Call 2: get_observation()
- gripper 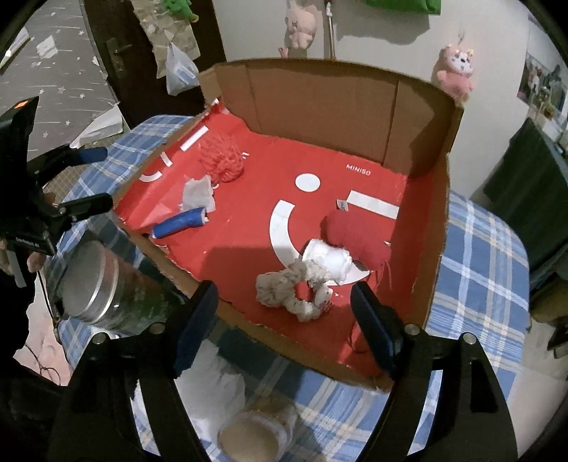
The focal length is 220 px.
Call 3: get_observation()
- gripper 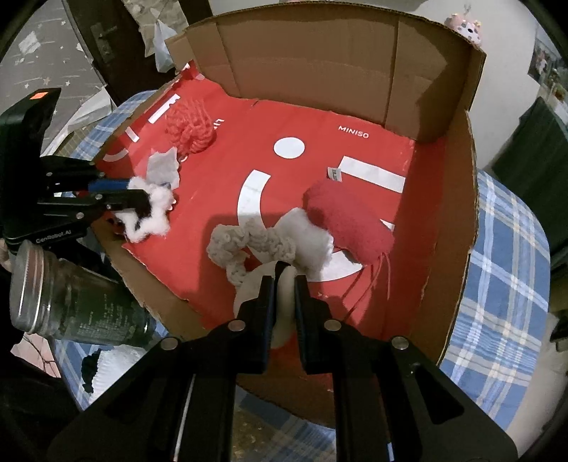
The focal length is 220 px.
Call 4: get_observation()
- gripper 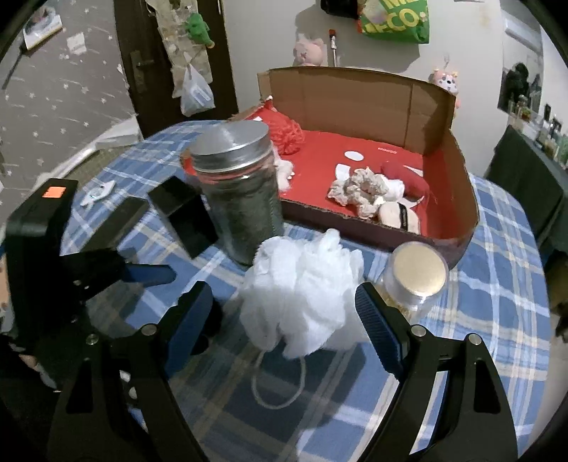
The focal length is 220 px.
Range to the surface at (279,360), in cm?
~14.5 cm
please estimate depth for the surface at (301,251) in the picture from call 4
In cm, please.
~14.3 cm
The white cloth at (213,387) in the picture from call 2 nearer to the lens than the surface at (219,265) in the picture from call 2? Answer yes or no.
yes
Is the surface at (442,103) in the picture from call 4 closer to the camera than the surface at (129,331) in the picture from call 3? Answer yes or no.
no
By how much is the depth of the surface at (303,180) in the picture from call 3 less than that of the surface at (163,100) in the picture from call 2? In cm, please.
80.0 cm
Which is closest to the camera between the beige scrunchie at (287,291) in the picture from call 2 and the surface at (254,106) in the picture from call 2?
the beige scrunchie at (287,291) in the picture from call 2
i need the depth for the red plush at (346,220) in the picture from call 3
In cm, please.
~13.9 cm
